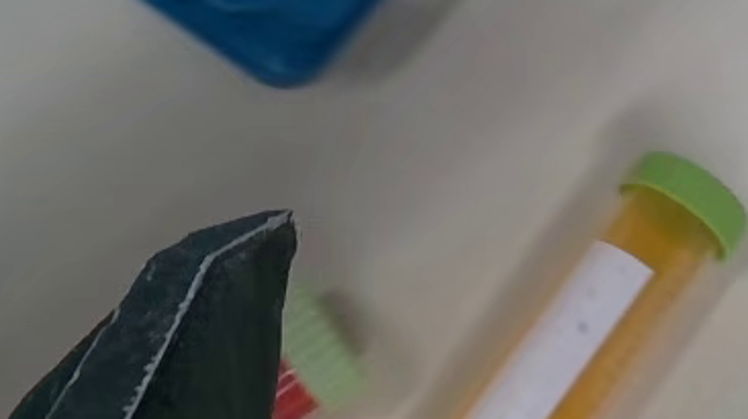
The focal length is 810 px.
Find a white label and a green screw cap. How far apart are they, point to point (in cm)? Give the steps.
White label: at (610, 278), depth ≈ 20.7 cm
Green screw cap: at (685, 182), depth ≈ 21.4 cm
Offset across the image ≈ 3.2 cm
Depth offset = 21.4 - 20.7 = 0.7 cm
Total distance = √(offset across the image² + depth offset²) = √(3.2² + 0.7²) = 3.3 cm
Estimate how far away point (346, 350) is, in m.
0.20
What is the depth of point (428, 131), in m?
0.24
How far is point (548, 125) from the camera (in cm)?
24.3
